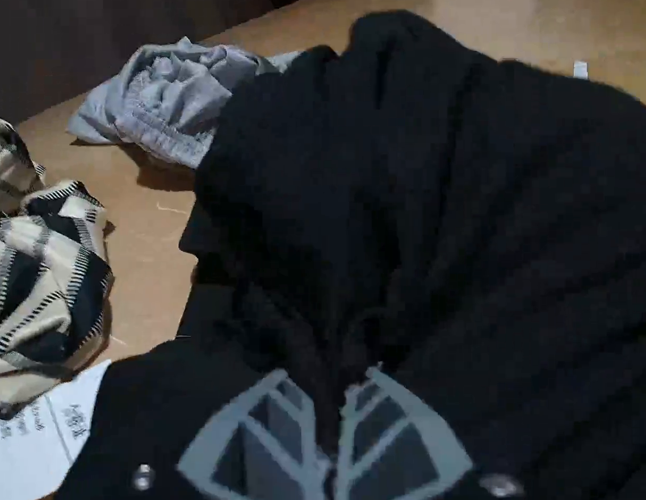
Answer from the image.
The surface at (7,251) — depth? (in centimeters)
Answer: 20.9 cm
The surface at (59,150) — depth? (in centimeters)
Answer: 40.1 cm
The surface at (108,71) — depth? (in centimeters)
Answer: 114.2 cm
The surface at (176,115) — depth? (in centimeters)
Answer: 29.2 cm
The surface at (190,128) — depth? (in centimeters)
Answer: 29.7 cm
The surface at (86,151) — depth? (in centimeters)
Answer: 38.9 cm
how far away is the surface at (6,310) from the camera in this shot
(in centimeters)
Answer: 19.6 cm
